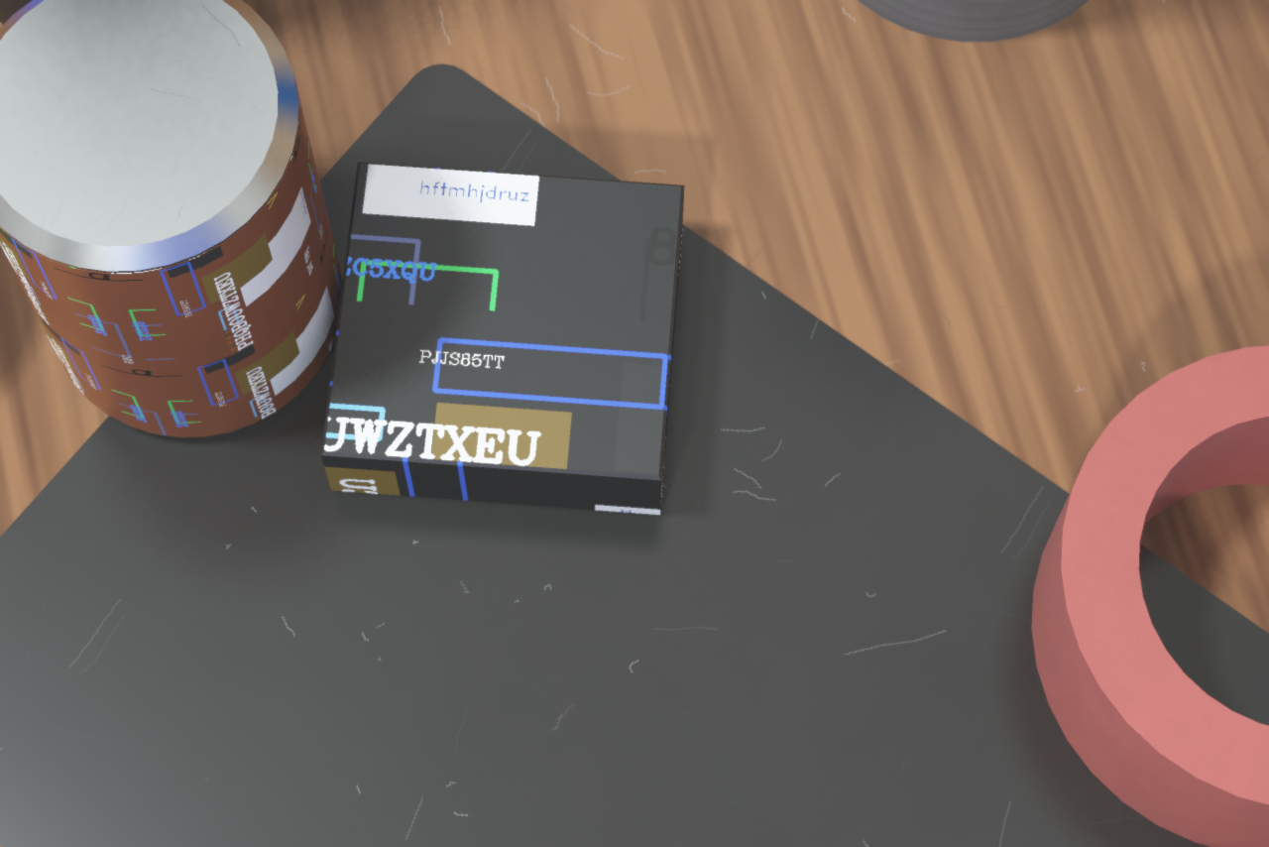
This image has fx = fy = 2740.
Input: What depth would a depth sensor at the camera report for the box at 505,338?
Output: 66.5cm
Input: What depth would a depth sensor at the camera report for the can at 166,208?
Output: 58.5cm
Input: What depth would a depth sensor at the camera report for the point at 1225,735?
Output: 60.9cm
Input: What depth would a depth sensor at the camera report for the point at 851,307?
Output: 69.8cm
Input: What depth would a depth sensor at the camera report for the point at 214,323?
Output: 62.0cm
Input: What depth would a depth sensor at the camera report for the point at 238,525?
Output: 67.6cm
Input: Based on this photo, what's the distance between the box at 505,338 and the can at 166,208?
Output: 10.8cm
